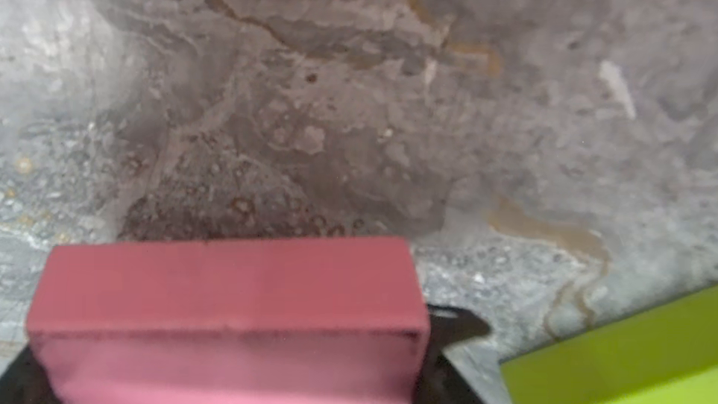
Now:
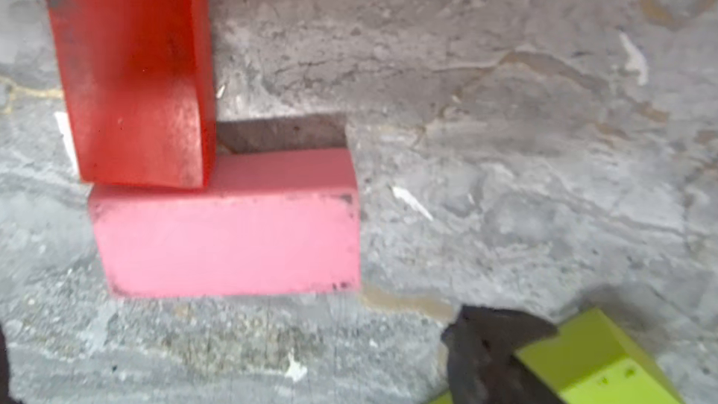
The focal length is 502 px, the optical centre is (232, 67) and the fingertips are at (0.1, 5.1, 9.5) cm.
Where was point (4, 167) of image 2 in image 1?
out of view
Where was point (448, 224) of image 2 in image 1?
[651, 128]
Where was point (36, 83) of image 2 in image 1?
out of view
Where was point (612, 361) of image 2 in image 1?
out of view
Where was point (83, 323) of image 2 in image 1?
[93, 205]
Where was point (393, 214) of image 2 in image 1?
[585, 102]
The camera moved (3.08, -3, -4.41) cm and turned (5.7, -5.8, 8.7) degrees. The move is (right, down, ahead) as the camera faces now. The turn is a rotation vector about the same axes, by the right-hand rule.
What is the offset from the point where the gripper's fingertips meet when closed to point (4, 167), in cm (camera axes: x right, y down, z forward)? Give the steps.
In image 1: out of view, so can't triangulate
Depth by eye ≈ 12.6 cm
Right of the camera ≈ -5.7 cm
Down from the camera ≈ 2.3 cm
Offset = (right, down, depth) − fingertips = (-5.7, 2.3, 12.6) − (0.1, 5.1, 9.5) = (-5.8, -2.8, 3.1) cm
If I closed now, would that point be between the fingertips? no
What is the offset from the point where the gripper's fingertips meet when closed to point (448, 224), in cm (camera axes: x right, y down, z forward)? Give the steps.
In image 1: (651, 128)
Lens distortion: small
Without the rotation = (651, 128) rotated by (-5.7, 5.8, -8.7) degrees = (760, 112)
Disparity in x = 760 − 448 = 312 px
Pixels from centre = 760 − 232 = 528 px
Depth = (focal length × move right − pixels from centre × move ahead) / disparity = (502 × 3.08 − 528 × (-4.41)) / 312 = (1546.16 − (-2328.48)) / 312 = 3874.64 / 312 = 12.4 cm
Right of the camera ≈ 5.4 cm
Down from the camera ≈ 3.6 cm
Offset = (right, down, depth) − fingertips = (5.4, 3.6, 12.4) − (0.1, 5.1, 9.5) = (5.3, -1.5, 2.9) cm
If I closed now, would that point be between the fingertips? no
